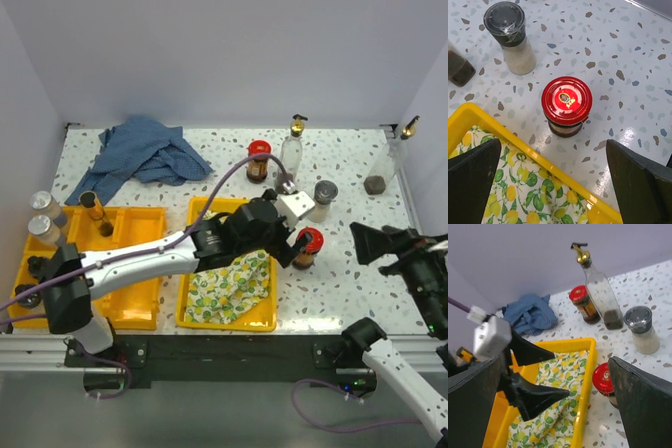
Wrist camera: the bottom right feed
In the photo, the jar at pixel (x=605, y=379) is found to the right of the gripper.
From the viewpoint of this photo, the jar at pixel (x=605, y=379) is 37.9 centimeters away.
